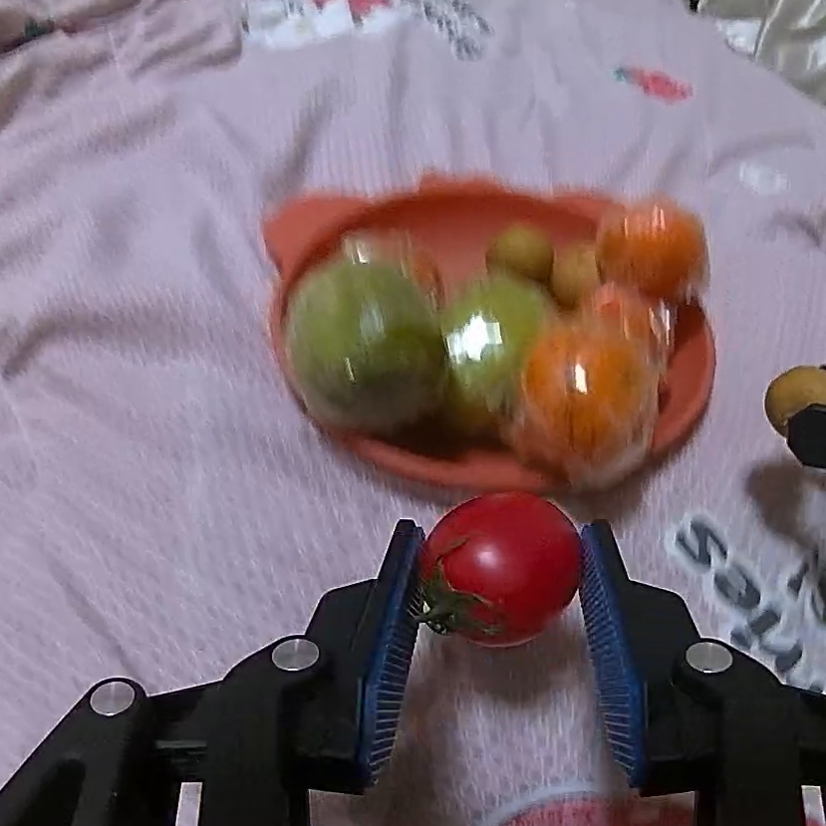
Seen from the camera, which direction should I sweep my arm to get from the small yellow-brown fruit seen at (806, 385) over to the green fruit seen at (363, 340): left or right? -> left
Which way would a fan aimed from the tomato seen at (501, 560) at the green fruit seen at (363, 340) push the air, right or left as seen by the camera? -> left
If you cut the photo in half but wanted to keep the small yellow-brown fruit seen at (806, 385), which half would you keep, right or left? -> right
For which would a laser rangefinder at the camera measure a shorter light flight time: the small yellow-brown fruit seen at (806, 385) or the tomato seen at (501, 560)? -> the tomato
